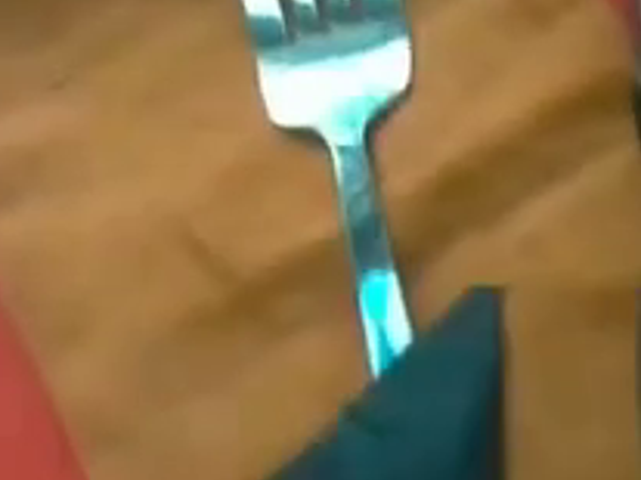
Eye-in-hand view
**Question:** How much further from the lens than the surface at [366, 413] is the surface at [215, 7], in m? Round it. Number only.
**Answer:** 0.11

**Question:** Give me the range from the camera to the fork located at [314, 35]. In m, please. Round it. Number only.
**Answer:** 0.18

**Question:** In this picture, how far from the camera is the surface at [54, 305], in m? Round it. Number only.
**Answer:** 0.19

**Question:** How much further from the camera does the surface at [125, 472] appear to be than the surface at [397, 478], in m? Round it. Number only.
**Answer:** 0.11

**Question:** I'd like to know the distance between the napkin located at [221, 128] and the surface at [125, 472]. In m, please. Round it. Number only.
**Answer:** 0.06

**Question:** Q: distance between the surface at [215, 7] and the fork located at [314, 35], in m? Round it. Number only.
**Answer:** 0.02

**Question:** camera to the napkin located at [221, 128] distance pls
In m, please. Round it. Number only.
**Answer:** 0.18

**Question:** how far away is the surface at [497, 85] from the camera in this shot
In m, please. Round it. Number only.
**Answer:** 0.17

